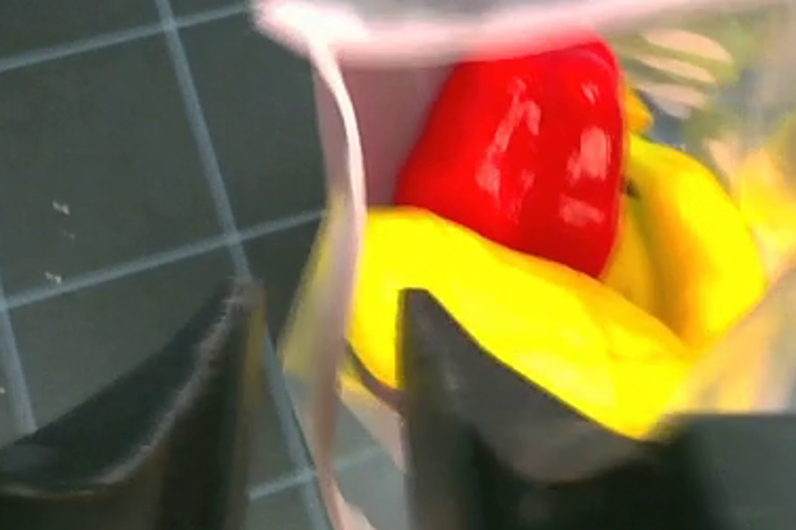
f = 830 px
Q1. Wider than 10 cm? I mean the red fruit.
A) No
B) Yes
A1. A

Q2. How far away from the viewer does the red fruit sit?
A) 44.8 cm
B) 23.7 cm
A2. B

